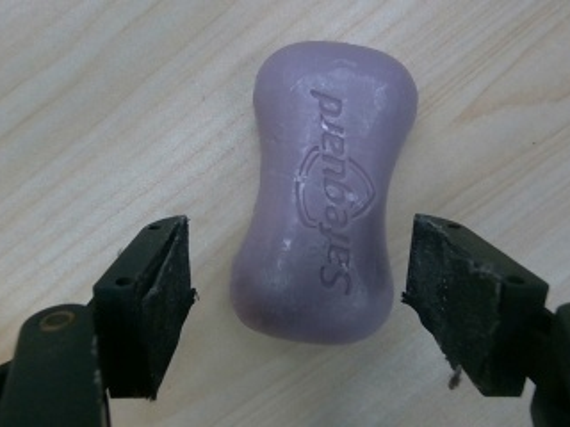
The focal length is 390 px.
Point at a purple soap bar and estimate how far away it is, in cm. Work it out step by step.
Location: (335, 96)
Edges: (306, 340), (341, 43)
Size in pixels = √((341 - 306)² + (340 - 43)²) = 299 px
True size ≈ 9.2 cm
Depth = focal length · true size / size in pixels = 390 · 9.2 / 299 = 12.0 cm
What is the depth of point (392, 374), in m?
0.14
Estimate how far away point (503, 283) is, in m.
0.07
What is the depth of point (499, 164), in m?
0.14
